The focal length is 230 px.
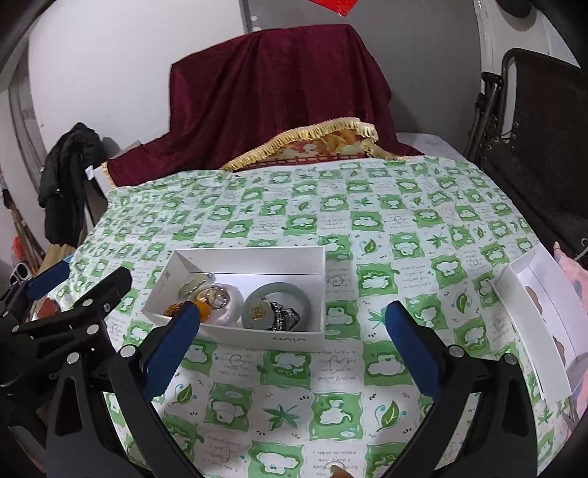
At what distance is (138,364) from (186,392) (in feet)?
0.525

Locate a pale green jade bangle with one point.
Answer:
[302, 297]

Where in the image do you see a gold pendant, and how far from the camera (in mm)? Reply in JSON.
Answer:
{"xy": [259, 313], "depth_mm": 215}

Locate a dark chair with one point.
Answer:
(540, 147)

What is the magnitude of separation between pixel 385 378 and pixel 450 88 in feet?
2.692

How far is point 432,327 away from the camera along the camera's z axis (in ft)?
0.590

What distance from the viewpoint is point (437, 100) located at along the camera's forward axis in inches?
20.37

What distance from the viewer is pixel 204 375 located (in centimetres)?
18.0

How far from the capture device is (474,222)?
0.267 metres

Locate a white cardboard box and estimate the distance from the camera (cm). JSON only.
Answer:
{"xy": [254, 261], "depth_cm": 25.2}

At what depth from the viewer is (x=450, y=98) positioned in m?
0.497

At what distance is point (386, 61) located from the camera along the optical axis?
0.472m

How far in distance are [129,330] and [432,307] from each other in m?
0.359

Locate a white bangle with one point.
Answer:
(235, 298)

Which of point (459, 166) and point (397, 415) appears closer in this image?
point (397, 415)

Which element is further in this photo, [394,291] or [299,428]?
[394,291]

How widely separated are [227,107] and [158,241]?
29.3 cm

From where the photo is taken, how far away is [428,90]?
1.649 ft

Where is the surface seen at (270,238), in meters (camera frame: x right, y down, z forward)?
(-0.030, -0.003, 0.309)

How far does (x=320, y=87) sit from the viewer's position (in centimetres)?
35.2

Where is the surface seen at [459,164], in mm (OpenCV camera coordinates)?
(389, -179, 399)

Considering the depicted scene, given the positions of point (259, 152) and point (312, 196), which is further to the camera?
point (259, 152)
